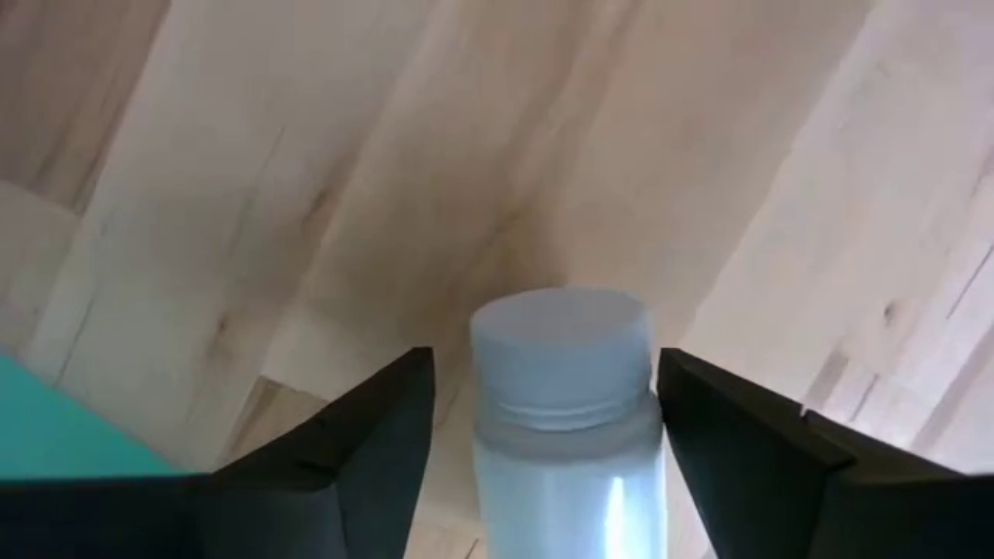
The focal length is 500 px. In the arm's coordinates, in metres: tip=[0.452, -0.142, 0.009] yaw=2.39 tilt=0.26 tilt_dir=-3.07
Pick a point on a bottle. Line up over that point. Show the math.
Bottle: pixel (567, 437)
Where the gripper would land: (554, 365)
Error right in the image ~ -0.004 m
Error up in the image ~ -0.006 m
Image right, in the arm's axes = (cos(yaw), sin(yaw)) = (cos(2.39), sin(2.39)) = (-0.731, 0.683)
Image up, in the arm's axes = (-sin(yaw), cos(yaw)) = (-0.683, -0.731)
Move = error right * image right + error up * image up = -0.004 * (-0.731, 0.683) + (-0.006) * (-0.683, -0.731) = (0.007, 0.002) m
New position = tip + move = (0.452, -0.142) + (0.007, 0.002) = (0.459, -0.140) m
Length of the move = sqrt(0.007**2 + 0.002**2) = 0.007 m
Lined up to begin with (within 0.02 m)? 0.007 < 0.02, so yes
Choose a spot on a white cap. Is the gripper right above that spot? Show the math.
White cap: pixel (564, 336)
Where the gripper would land: (554, 365)
Error right in the image ~ -0.004 m
Error up in the image ~ 0.011 m
Image right, in the arm's axes = (cos(yaw), sin(yaw)) = (cos(2.39), sin(2.39)) = (-0.731, 0.683)
Image up, in the arm's axes = (-sin(yaw), cos(yaw)) = (-0.683, -0.731)
Move = error right * image right + error up * image up = -0.004 * (-0.731, 0.683) + 0.011 * (-0.683, -0.731) = (-0.005, -0.011) m
New position = tip + move = (0.452, -0.142) + (-0.005, -0.011) = (0.447, -0.153) m
Length of the move = sqrt((-0.005)**2 + (-0.011)**2) = 0.012 m
Lined up (within 0.02 m)? 0.012 < 0.02, so yes
